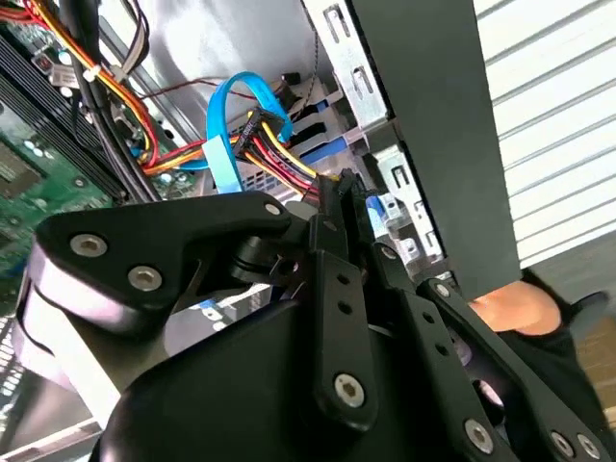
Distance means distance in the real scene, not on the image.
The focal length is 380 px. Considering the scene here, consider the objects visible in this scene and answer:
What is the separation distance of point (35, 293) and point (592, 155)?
483 mm

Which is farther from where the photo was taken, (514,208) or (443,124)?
(514,208)

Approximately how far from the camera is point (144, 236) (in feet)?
0.257

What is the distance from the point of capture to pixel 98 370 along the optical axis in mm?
63

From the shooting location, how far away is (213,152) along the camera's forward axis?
131mm

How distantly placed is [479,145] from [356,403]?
13.0 cm

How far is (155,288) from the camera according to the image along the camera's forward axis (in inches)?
2.71

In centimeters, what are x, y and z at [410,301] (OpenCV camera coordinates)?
(2.6, 1.9, 9.7)

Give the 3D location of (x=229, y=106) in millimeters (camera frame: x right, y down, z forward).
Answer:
(-63, -100, 309)

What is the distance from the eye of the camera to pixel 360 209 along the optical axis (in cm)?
15.0

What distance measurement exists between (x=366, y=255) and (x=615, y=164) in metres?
0.422

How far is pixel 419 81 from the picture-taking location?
0.137 m

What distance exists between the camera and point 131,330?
0.067m

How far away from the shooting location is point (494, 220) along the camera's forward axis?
187 mm

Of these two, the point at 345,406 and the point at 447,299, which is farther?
the point at 447,299

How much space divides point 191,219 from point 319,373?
0.156 feet

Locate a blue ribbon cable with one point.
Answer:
(216, 117)

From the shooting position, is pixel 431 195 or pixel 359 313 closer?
pixel 359 313
